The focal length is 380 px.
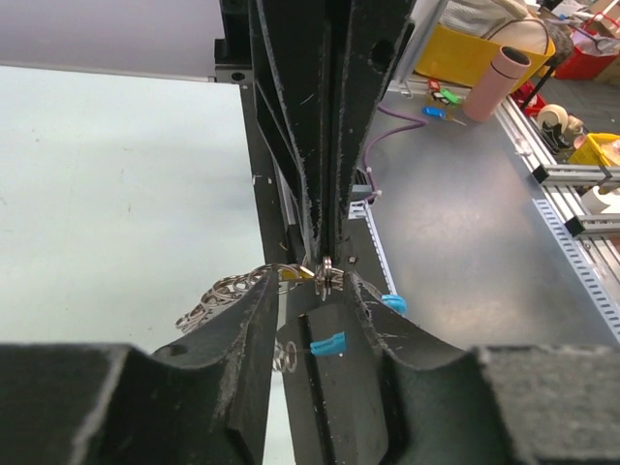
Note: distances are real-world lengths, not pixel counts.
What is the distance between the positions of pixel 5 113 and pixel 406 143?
0.619 meters

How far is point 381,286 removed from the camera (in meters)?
0.505

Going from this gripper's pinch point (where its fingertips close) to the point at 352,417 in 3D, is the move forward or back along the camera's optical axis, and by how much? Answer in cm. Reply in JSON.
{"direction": "forward", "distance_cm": 25.9}

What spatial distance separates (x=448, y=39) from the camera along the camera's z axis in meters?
0.744

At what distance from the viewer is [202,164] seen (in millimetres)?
552

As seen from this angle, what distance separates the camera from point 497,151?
750 mm

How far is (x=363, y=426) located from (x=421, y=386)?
0.191 ft

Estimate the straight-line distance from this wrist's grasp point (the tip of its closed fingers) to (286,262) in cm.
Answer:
35.0

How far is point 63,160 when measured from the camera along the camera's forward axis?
0.498 m

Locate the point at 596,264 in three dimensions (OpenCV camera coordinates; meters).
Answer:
(0.480, 0.050, 0.636)

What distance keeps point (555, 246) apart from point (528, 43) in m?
0.430

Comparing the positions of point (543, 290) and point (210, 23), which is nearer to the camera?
point (543, 290)

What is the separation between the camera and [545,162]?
771mm

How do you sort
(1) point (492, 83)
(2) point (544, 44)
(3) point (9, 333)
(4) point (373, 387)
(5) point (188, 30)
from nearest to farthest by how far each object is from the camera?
(4) point (373, 387) < (3) point (9, 333) < (5) point (188, 30) < (1) point (492, 83) < (2) point (544, 44)

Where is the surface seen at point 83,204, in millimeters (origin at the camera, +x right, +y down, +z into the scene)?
(-287, -38, 469)

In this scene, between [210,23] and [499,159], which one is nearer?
[210,23]

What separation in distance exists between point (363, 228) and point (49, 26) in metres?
0.587

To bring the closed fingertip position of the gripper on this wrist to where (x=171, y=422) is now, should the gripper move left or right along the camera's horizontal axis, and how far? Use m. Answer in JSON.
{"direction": "left", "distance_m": 0.017}

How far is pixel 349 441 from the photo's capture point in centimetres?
39.3

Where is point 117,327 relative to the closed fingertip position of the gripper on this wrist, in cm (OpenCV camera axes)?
(-20.6, 8.1, 25.0)

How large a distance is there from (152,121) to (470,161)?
0.558 m

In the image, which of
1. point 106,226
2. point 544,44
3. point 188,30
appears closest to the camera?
point 106,226

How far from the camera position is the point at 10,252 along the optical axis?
0.416 m

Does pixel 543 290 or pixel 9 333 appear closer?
pixel 9 333

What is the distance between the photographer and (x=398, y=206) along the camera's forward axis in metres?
0.597

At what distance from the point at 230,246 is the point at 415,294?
0.255 m

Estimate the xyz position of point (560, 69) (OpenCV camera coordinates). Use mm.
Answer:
(2007, -1349, 3043)
